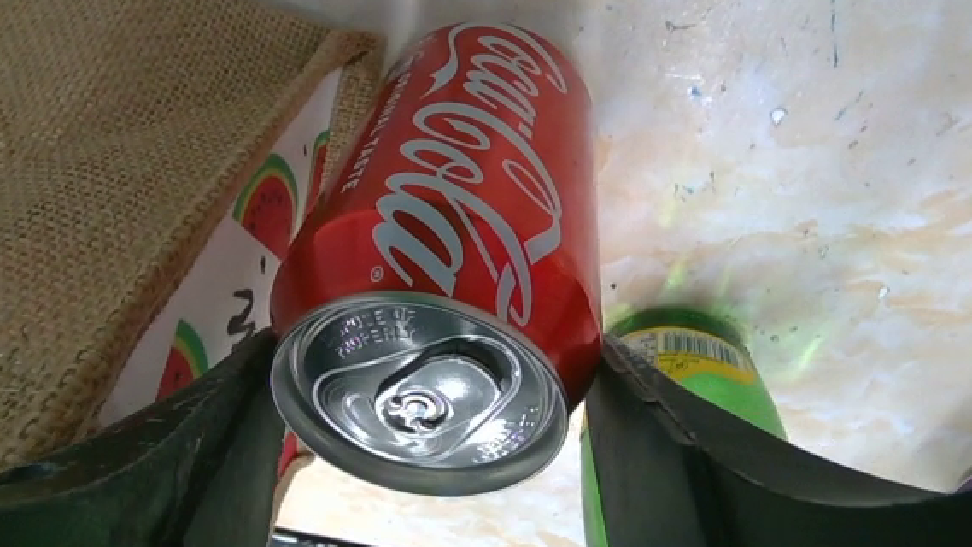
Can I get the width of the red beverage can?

60 millimeters.

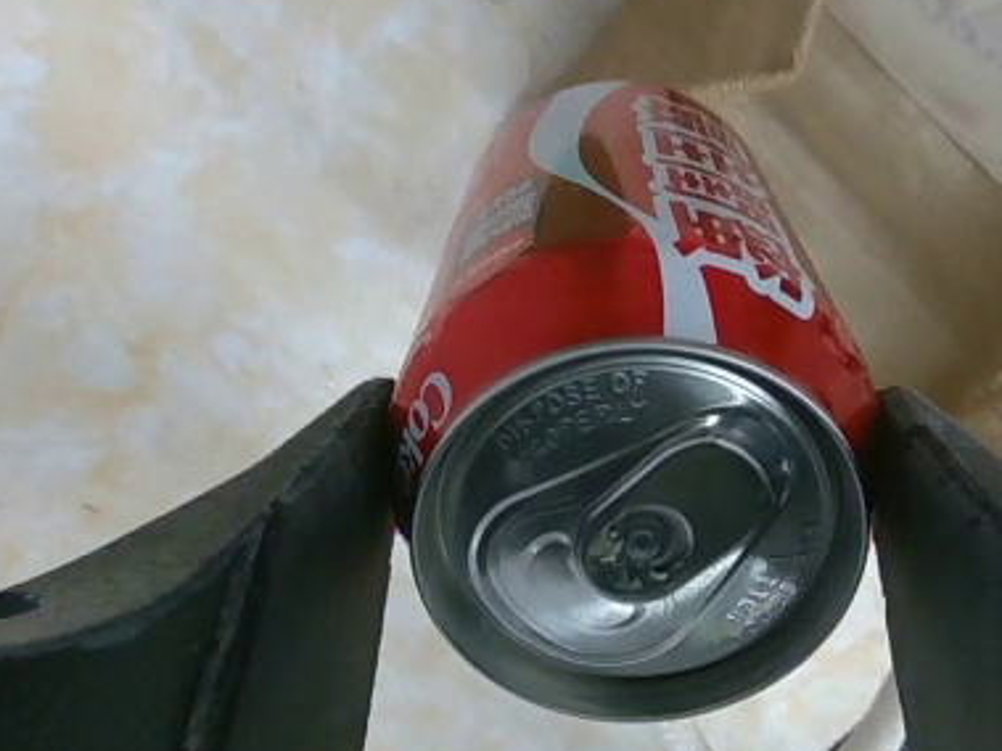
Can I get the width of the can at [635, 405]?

60 millimeters.

